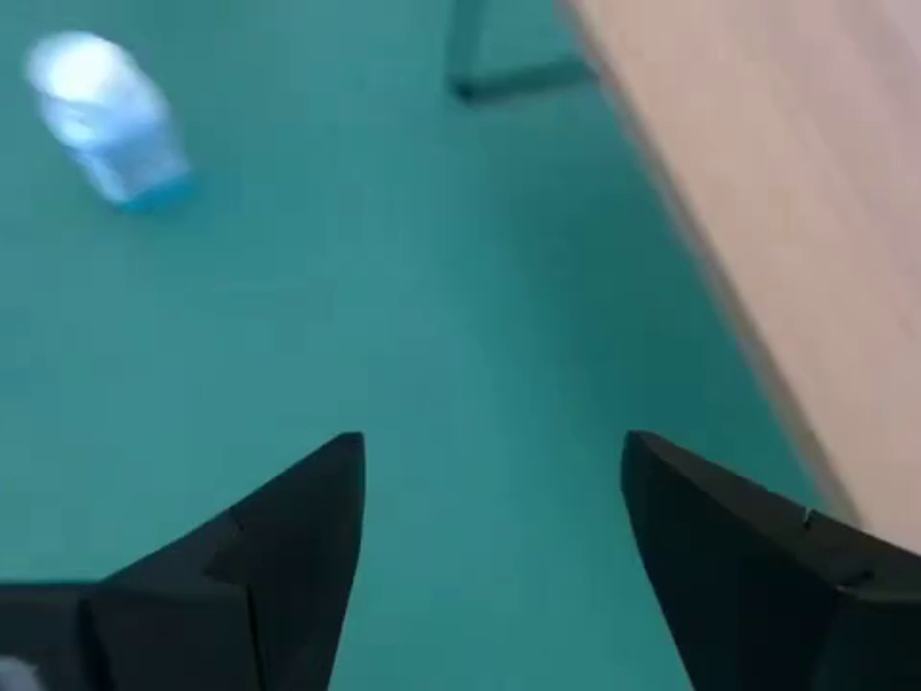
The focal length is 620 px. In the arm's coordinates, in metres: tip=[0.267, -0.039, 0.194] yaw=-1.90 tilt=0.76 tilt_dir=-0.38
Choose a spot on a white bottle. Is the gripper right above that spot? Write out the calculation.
White bottle: at (104, 106)
Spot straight below the gripper: (433, 551)
Error right in the image ≈ -0.157 m
Error up in the image ≈ 0.184 m
Image right, in the arm's axes = (cos(yaw), sin(yaw)) = (cos(-1.90), sin(-1.90)) = (-0.323, -0.946)
Image up, in the arm's axes = (-sin(yaw), cos(yaw)) = (0.946, -0.323)
Move = error right * image right + error up * image up = -0.157 * (-0.323, -0.946) + 0.184 * (0.946, -0.323) = (0.225, 0.089) m
Goal = tip + move = (0.267, -0.039) + (0.225, 0.089) = (0.492, 0.050) m
Distance to move = sqrt(0.225^2 + 0.089^2) = 0.242 m
Lined up (within 0.02 m)? 0.242 >= 0.02, so no
